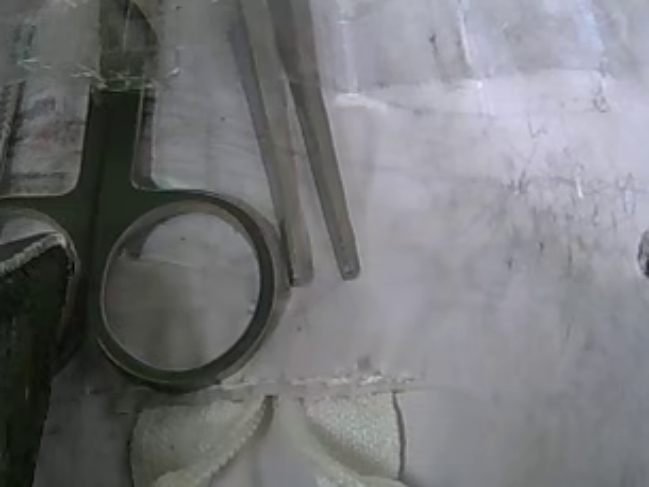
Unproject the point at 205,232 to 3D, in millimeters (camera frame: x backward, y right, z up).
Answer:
(-110, -16, 1)

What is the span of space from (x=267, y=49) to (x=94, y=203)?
39 mm

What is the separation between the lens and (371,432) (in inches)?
3.72

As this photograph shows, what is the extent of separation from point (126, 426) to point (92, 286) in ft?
0.063

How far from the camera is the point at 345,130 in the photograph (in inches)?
4.75

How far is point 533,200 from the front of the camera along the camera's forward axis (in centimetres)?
11.4

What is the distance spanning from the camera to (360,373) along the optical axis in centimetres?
9.9

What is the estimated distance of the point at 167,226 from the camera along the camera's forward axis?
11.0 cm

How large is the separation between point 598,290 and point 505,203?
0.017 m

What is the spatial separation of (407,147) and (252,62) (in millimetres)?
29

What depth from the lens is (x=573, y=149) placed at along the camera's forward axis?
12.0 centimetres

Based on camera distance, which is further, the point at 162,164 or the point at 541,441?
the point at 162,164

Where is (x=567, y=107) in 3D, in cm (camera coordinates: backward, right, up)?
(-12.4, 3.6, 2.0)

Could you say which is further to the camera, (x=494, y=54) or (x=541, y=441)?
(x=494, y=54)

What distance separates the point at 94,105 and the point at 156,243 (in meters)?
0.027

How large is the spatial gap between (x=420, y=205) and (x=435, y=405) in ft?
0.094

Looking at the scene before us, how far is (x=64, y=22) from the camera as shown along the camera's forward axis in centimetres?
13.3

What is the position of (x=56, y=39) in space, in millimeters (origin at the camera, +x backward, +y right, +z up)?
(-130, -43, 33)

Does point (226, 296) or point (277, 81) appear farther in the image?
point (277, 81)

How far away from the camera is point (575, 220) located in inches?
4.43

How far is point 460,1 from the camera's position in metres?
0.138
